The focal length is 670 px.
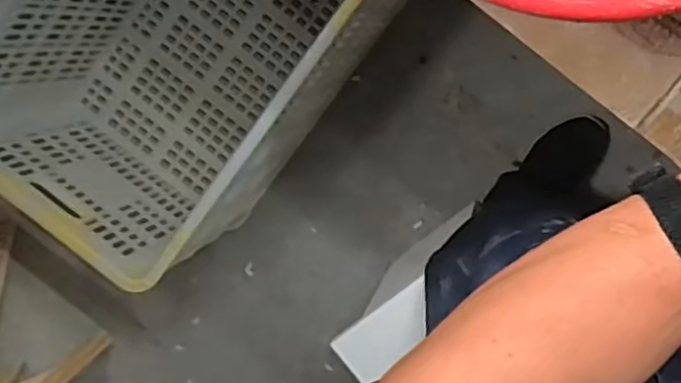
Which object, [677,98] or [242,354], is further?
[242,354]

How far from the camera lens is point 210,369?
1.461m

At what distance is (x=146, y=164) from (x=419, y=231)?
521mm

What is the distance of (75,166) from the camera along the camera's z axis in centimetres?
121.8

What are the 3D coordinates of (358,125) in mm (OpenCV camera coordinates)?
(37, -122, 1232)

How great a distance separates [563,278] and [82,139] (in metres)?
1.124

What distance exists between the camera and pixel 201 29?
125.9cm

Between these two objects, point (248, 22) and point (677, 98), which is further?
point (248, 22)

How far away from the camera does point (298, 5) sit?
3.961ft

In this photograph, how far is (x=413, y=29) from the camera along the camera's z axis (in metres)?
1.165

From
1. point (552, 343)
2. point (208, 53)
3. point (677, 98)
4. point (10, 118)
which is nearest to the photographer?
point (552, 343)

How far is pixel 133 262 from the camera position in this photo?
1.090m

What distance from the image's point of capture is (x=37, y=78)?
3.885 feet

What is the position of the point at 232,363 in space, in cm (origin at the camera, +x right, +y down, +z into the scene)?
(-20.3, 34.2, 145.7)

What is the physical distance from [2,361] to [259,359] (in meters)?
0.584

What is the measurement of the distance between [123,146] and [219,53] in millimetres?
246

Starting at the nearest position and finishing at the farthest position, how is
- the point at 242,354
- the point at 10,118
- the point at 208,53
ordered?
the point at 10,118
the point at 208,53
the point at 242,354

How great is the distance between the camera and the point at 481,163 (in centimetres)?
120.4

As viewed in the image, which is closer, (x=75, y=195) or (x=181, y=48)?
(x=75, y=195)

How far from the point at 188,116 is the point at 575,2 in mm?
990

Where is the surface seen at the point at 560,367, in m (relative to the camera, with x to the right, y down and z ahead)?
(0.094, 0.075, 0.280)

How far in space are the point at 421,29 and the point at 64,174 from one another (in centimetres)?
63.2

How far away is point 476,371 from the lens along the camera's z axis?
28.2 cm
